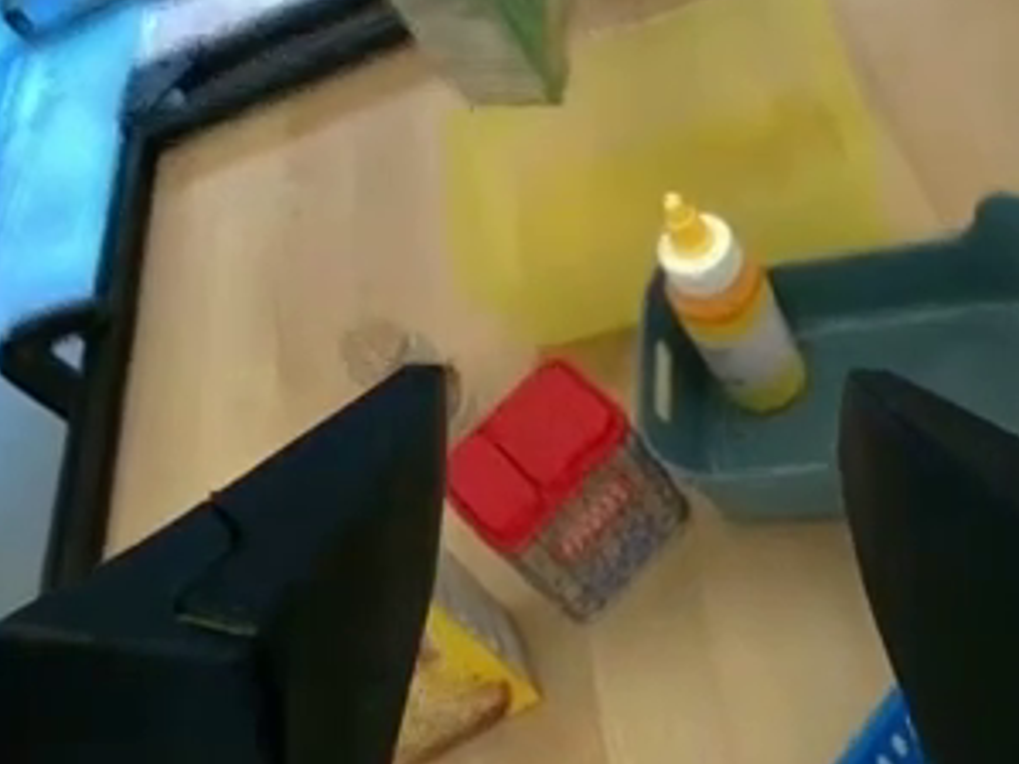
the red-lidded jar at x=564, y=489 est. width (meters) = 0.06
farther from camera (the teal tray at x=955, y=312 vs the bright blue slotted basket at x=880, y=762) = teal tray
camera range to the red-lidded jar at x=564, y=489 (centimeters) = 38
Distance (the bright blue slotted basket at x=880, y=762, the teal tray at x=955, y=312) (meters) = 0.18
